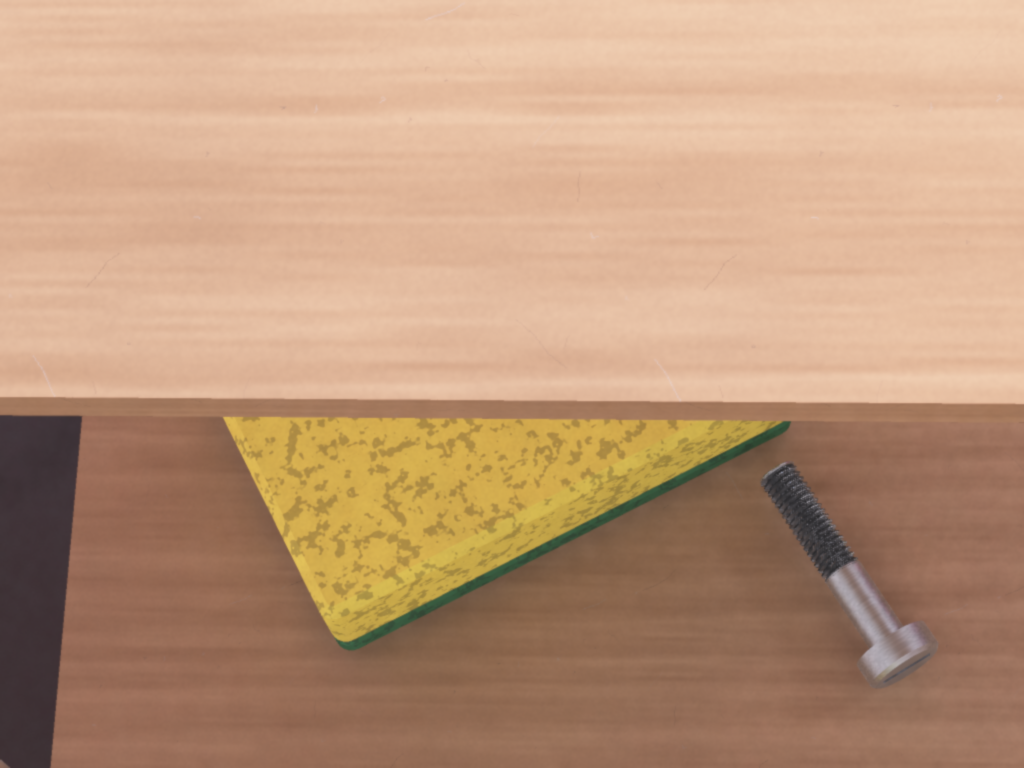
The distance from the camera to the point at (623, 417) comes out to 340 millimeters.
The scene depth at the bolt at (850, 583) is 580 millimeters.
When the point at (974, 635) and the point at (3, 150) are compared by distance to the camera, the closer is the point at (3, 150).
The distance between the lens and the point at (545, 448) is 579 millimeters.
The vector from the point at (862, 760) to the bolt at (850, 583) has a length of 34 millimeters.
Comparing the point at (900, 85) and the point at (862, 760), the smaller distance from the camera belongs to the point at (900, 85).
